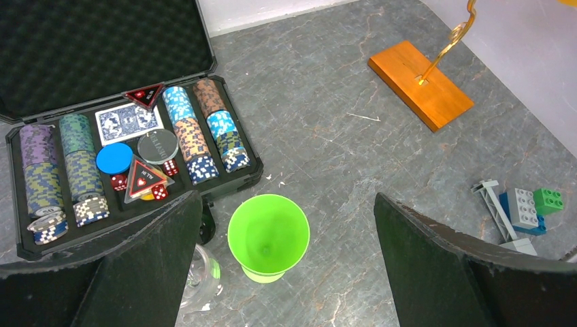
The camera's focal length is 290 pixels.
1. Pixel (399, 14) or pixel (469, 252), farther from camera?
pixel (399, 14)
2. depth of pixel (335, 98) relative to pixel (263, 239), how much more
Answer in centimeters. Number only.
21.8
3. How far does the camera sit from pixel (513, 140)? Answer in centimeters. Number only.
61.0
